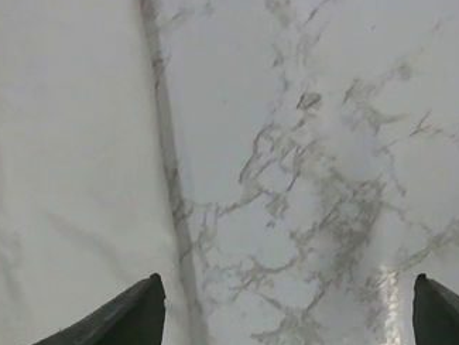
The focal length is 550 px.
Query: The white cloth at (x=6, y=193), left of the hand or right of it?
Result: left
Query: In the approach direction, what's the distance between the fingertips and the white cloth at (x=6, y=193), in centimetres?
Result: roughly 10.7 cm
